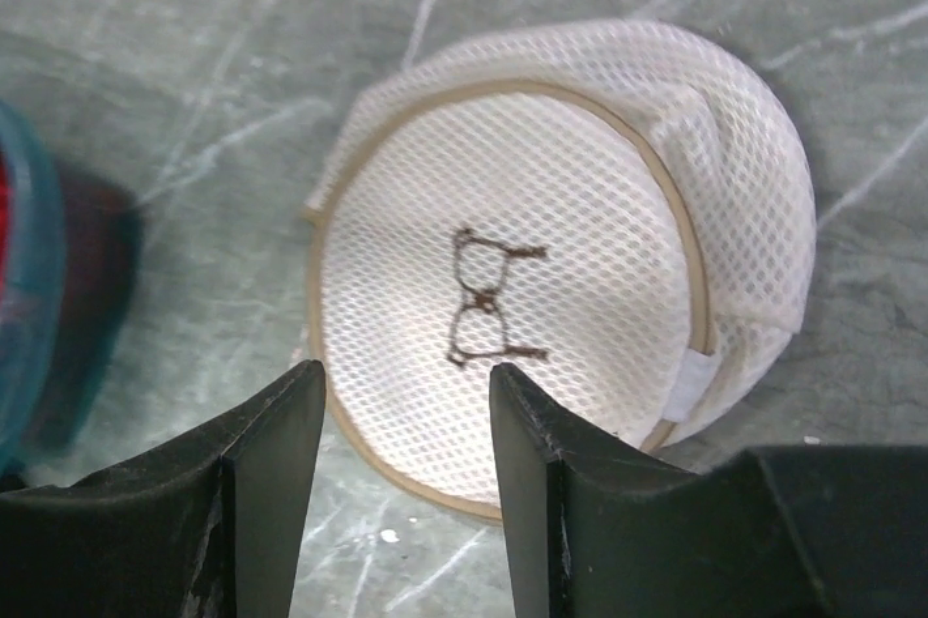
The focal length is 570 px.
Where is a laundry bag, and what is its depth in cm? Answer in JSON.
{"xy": [562, 201], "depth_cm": 20.1}
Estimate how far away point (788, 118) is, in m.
0.184
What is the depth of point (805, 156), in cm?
19.2
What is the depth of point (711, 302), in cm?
19.5
